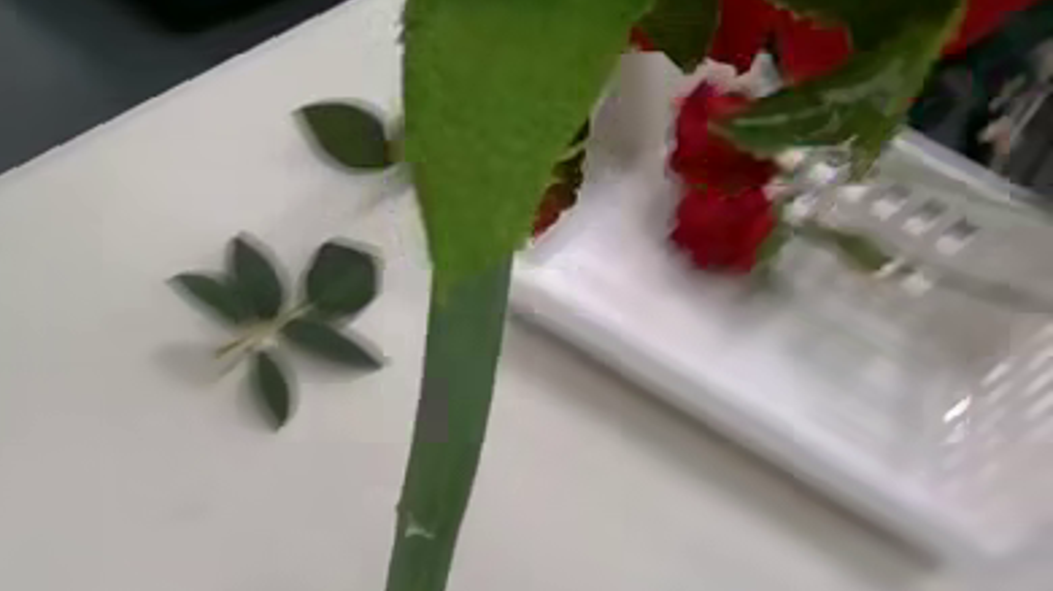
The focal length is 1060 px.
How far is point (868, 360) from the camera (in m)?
0.71
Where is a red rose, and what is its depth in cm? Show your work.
Location: (714, 230)
Edge pixels: (670, 230), (773, 230)
Apparent span = 773 − 670 = 103 px
Real span ≈ 6.5 cm
Depth = focal length × real span ÷ apparent span = 1060 × 6.5 ÷ 103 = 66.9 cm
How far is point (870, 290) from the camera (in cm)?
75.6
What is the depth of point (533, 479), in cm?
54.9
